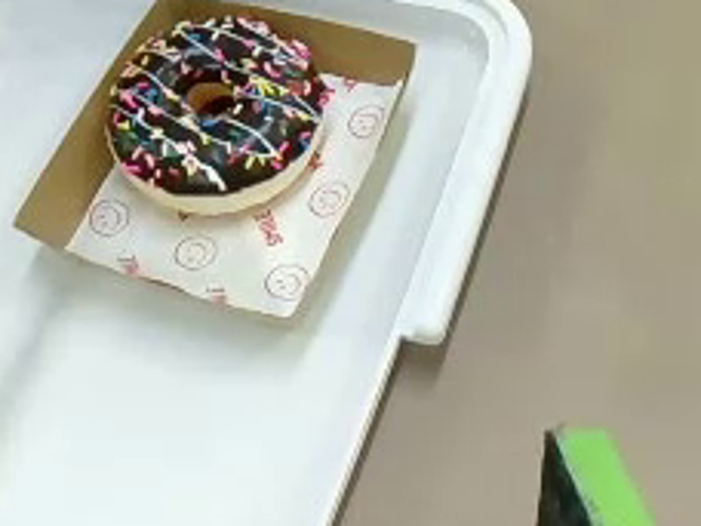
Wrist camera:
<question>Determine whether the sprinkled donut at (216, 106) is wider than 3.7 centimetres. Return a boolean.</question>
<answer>True</answer>
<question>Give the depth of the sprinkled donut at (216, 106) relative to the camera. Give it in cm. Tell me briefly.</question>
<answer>Maybe 46.9 centimetres.</answer>
